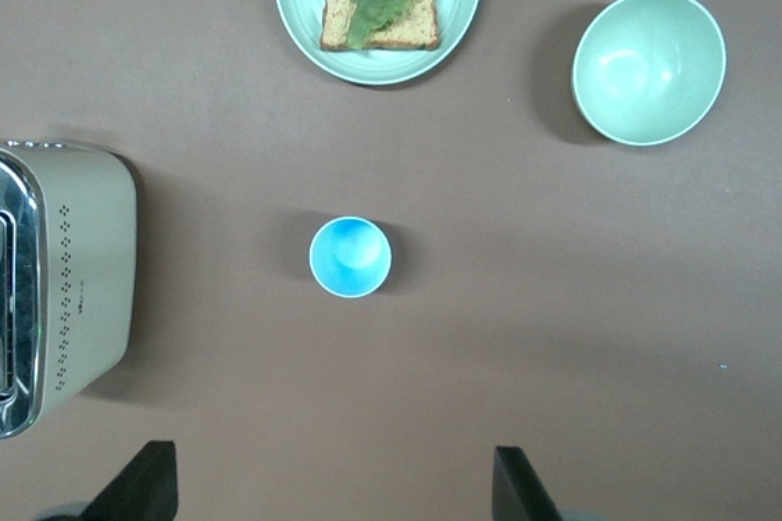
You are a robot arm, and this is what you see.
**Question:** What's the straight-line gap from fingertip to the toaster @ (29,220)?
[A] 40 mm
[B] 175 mm
[C] 83 mm
[D] 369 mm
**Answer:** [D] 369 mm

